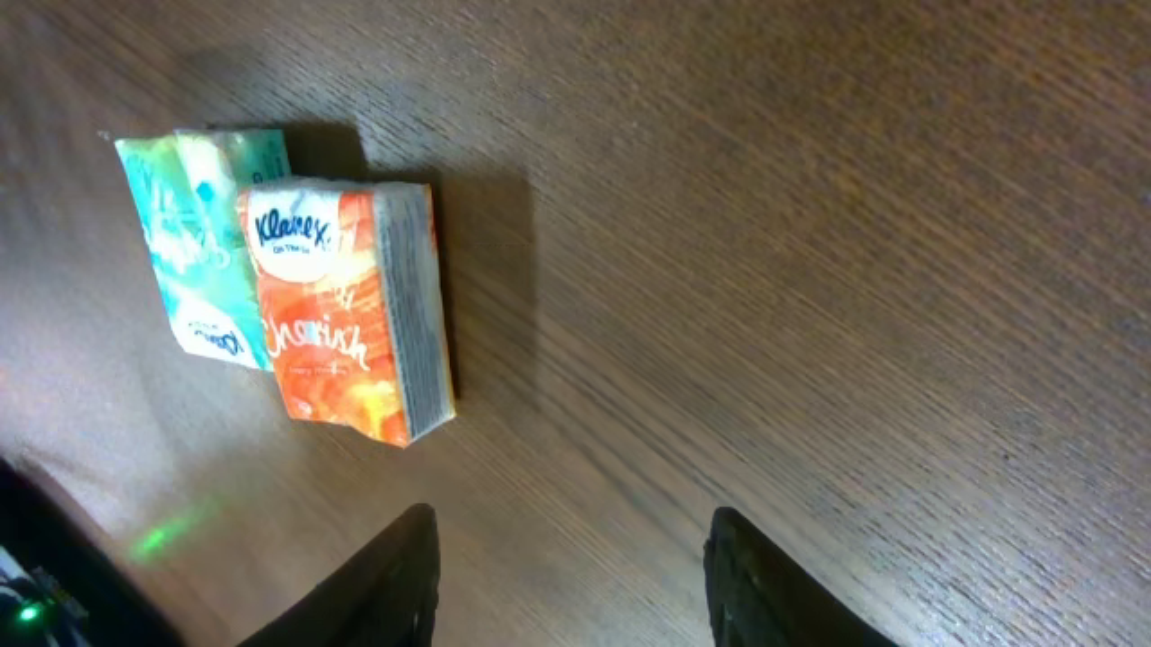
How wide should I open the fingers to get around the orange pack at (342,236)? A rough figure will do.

5 cm.

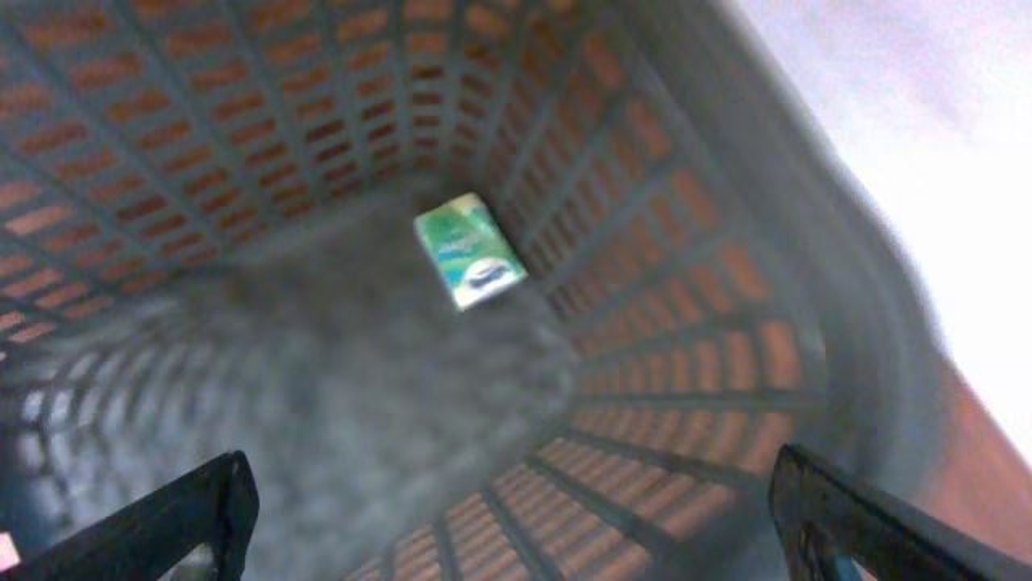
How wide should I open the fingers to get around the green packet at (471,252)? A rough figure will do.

5 cm.

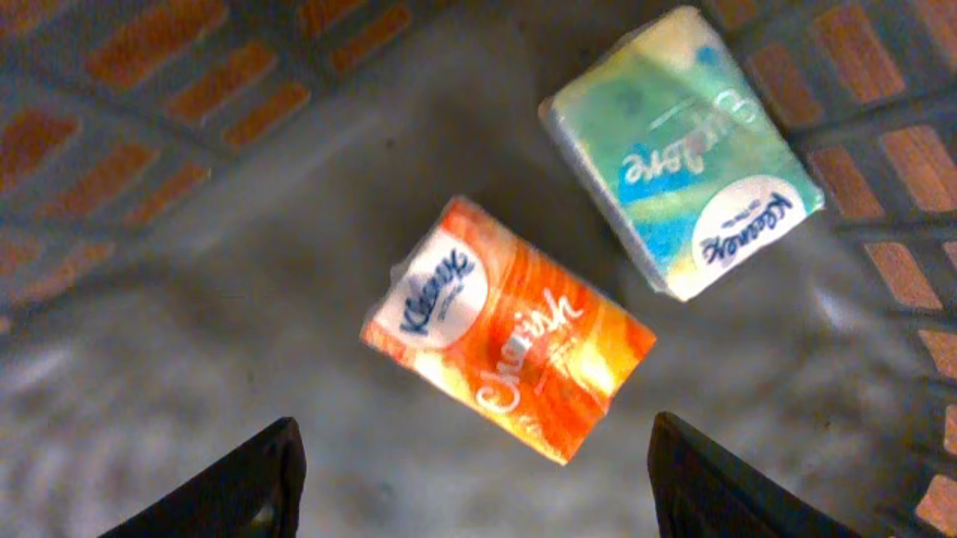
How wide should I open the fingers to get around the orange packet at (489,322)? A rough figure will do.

5 cm.

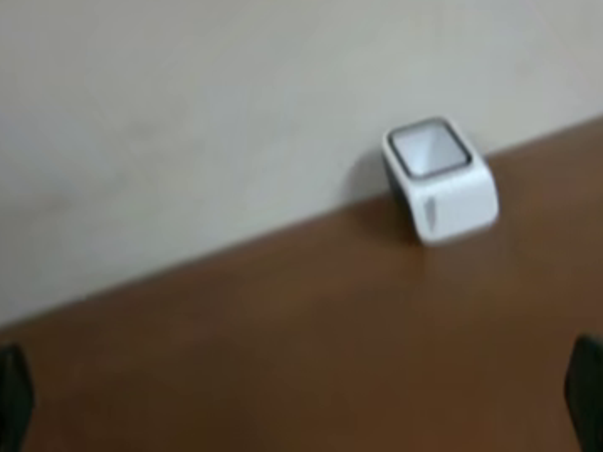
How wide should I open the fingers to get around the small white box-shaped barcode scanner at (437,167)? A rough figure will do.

10 cm.

